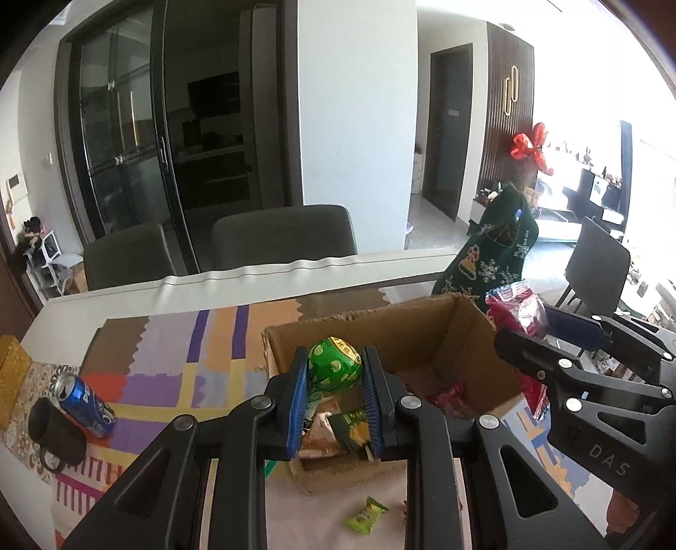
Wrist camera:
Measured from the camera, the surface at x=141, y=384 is 0.332 meters away.
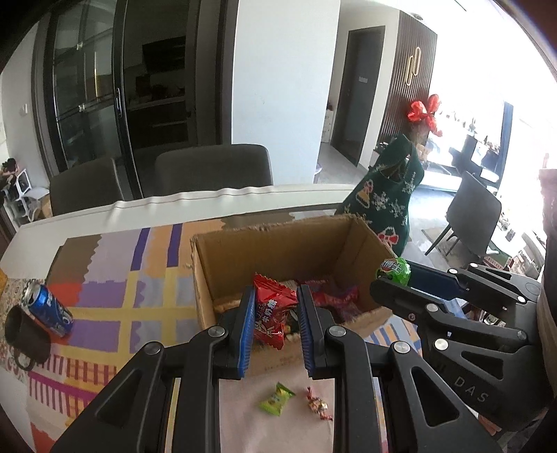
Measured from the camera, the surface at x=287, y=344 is 0.162 meters away.
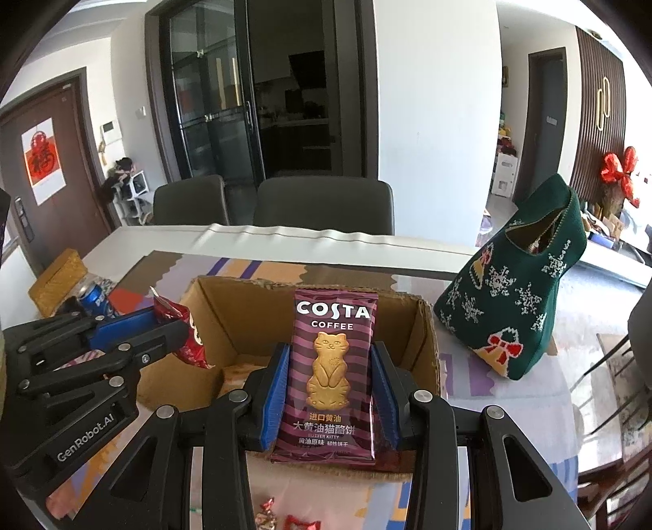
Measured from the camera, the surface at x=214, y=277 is 0.238 meters away.
